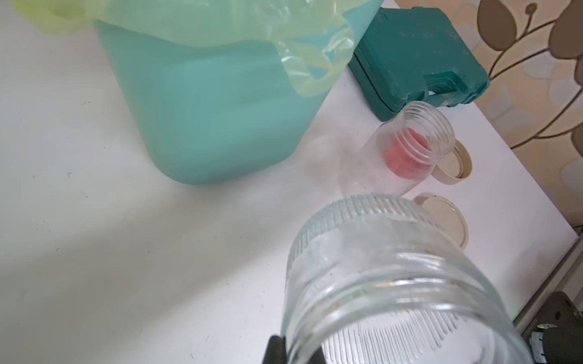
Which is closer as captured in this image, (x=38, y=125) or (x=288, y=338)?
(x=288, y=338)

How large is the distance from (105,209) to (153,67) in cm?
18.2

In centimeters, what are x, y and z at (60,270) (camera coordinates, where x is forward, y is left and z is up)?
(23.7, 20.7, -7.5)

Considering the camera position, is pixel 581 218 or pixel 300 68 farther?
pixel 581 218

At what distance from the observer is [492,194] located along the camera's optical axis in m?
0.44

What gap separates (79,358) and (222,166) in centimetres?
19.6

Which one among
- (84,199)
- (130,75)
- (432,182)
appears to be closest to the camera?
(130,75)

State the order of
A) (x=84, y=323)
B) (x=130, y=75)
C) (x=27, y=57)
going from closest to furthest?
1. (x=130, y=75)
2. (x=84, y=323)
3. (x=27, y=57)

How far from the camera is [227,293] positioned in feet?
0.87

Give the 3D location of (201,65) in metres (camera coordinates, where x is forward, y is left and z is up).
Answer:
(0.155, 0.051, 0.061)

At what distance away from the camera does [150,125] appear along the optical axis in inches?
8.32

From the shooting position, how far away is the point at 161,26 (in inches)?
4.49

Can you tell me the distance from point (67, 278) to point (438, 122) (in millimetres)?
377

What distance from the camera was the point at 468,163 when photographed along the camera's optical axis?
0.43 meters

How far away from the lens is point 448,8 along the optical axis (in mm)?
608

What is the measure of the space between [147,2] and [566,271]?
0.61m

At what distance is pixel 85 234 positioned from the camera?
25.4cm

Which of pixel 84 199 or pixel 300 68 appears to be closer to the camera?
pixel 300 68

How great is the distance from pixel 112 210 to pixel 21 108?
0.15m

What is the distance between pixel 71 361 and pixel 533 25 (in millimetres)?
799

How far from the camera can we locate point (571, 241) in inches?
17.49

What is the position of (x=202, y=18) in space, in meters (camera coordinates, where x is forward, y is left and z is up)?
(0.114, 0.037, 0.063)

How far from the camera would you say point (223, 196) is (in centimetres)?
30.9
